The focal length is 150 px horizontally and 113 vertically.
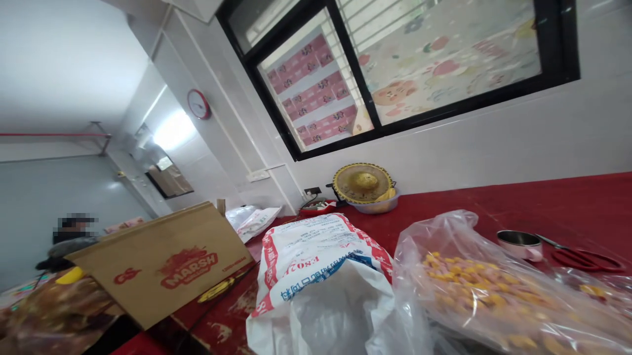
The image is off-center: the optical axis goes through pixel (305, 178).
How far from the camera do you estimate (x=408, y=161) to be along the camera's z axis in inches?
40.84

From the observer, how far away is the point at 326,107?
1171 mm

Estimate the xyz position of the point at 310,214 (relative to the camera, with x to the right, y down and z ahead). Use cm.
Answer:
(4.2, 39.0, 126.3)

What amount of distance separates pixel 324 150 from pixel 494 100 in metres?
1.00

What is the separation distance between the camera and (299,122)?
1.32 meters

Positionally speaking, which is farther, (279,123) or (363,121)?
(279,123)

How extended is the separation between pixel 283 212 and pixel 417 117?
1.45 meters

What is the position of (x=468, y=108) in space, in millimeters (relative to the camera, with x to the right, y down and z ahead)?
(897, -516, 842)

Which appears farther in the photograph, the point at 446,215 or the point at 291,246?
the point at 291,246

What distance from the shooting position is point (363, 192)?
1.05 meters

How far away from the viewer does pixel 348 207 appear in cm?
119.8

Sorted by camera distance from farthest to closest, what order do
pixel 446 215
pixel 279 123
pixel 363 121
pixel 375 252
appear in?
pixel 279 123, pixel 363 121, pixel 375 252, pixel 446 215

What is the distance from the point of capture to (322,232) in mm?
794

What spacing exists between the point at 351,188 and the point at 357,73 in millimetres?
970

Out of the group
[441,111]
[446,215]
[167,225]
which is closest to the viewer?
[446,215]

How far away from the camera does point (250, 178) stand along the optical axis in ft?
5.02

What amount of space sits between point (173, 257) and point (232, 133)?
46.90 inches

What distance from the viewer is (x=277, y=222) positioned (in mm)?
1500

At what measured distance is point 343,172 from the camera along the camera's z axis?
1145mm

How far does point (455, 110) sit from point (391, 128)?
31.9 cm

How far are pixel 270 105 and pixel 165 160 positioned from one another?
5.84 m

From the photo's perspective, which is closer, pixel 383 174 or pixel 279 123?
pixel 383 174

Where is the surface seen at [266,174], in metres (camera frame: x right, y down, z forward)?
(-0.339, -0.055, 1.360)
